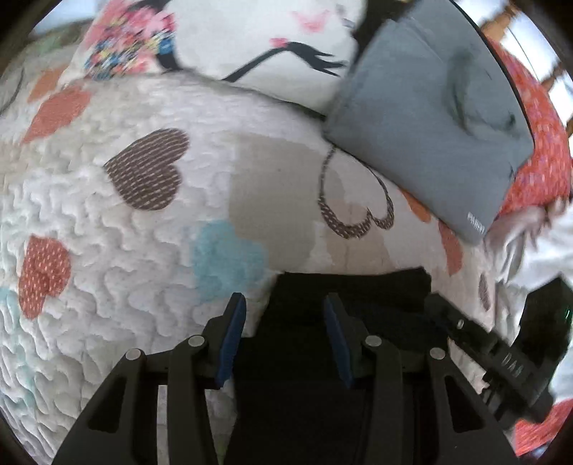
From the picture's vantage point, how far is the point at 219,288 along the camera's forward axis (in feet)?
0.45

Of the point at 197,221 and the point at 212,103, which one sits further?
the point at 212,103

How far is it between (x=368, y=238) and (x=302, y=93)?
169 mm

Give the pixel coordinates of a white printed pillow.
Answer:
(250, 47)

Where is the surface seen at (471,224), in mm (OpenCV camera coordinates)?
(332, -30, 287)

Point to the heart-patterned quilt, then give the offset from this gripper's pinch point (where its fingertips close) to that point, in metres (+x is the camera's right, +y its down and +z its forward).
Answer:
(125, 222), offset (-0.110, -0.048, -0.008)

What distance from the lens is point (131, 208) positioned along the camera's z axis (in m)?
0.13

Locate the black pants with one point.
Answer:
[358, 297]

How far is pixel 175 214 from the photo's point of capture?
140 millimetres

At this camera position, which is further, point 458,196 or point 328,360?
point 458,196

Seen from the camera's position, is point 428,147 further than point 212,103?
Yes

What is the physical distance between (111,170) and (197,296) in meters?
0.12

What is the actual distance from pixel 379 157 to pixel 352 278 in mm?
159

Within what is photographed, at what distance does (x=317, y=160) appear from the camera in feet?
0.70

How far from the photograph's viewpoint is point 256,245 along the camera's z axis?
156 millimetres

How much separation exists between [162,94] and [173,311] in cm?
20.7

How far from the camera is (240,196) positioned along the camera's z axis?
165mm

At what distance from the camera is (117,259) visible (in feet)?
0.37

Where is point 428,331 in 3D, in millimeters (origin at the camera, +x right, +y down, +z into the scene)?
(113, 72, 136)

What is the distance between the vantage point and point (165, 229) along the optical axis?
0.439 feet
